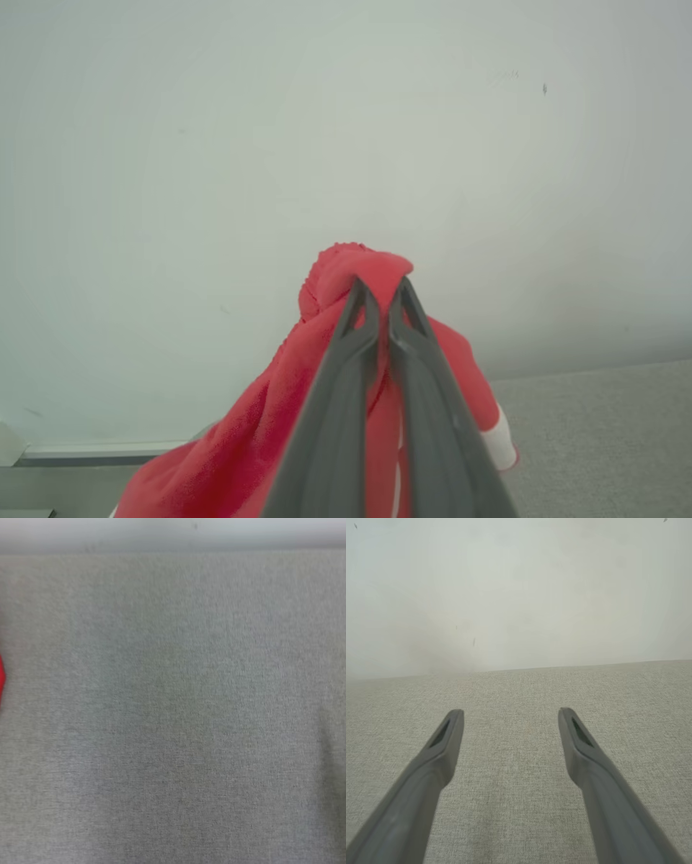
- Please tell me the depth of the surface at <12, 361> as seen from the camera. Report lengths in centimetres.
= 55.9
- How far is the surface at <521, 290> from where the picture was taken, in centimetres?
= 43.6
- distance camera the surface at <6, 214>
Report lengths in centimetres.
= 43.3
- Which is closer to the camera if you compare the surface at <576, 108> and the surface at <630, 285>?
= surface at <576, 108>
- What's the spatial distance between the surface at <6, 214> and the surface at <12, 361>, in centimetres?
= 27.7
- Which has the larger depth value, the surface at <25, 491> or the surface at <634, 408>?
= surface at <25, 491>
